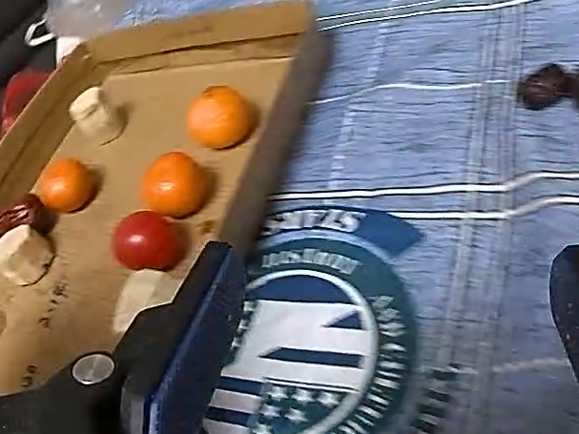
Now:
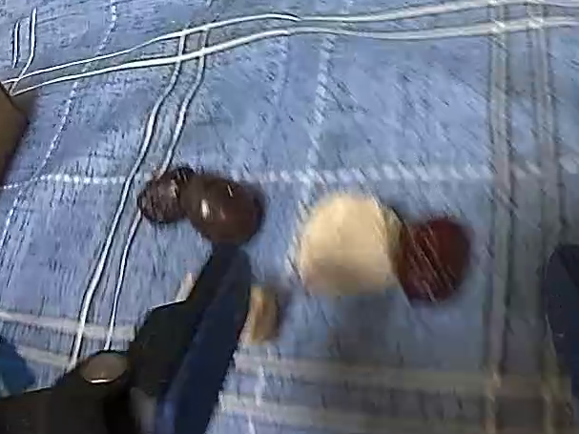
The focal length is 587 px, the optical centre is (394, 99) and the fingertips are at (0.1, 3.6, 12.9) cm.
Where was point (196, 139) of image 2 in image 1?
[537, 57]
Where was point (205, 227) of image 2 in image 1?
out of view
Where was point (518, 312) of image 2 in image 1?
out of view
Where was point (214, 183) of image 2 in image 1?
out of view
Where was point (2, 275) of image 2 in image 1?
[351, 162]
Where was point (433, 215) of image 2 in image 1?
out of view
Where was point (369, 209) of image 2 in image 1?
out of view
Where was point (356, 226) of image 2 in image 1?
out of view
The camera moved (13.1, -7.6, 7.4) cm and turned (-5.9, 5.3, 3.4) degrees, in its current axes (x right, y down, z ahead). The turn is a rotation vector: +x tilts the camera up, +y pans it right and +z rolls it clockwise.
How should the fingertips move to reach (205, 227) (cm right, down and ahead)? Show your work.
Match in image 1: out of view, so can't triangulate
Depth by eye ≈ 18.9 cm
Right of the camera ≈ -6.4 cm
Down from the camera ≈ 4.4 cm
From the fingertips = (right, down, depth) - fingertips = (-6.4, 4.4, 18.9) - (0.1, 3.6, 12.9) = (-6.5, 0.8, 6.0) cm
Between the fingers? no
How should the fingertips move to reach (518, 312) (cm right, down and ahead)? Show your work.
Match in image 1: out of view, so can't triangulate
Depth by eye ≈ 15.7 cm
Right of the camera ≈ 3.5 cm
Down from the camera ≈ 6.1 cm
From the fingertips = (right, down, depth) - fingertips = (3.5, 6.1, 15.7) - (0.1, 3.6, 12.9) = (3.4, 2.5, 2.8) cm
Between the fingers? no
